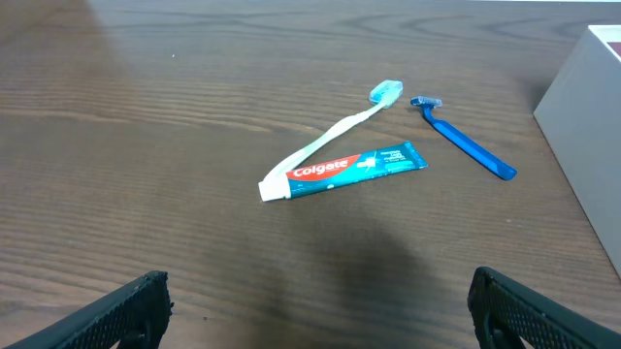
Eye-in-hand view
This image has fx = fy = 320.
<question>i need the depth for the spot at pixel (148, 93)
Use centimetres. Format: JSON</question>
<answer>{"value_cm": 37}</answer>
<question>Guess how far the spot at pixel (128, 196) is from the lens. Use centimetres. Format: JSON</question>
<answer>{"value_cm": 27}</answer>
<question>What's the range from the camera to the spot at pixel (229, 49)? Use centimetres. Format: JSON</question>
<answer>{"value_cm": 43}</answer>
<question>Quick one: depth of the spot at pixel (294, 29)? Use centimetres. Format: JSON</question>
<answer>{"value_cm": 47}</answer>
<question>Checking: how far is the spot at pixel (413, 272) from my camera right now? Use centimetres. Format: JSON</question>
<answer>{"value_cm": 22}</answer>
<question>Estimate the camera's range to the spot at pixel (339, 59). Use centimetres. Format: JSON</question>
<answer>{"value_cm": 41}</answer>
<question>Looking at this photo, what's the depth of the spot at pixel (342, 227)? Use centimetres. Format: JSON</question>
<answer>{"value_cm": 25}</answer>
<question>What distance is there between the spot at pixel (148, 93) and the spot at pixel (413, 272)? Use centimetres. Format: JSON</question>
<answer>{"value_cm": 35}</answer>
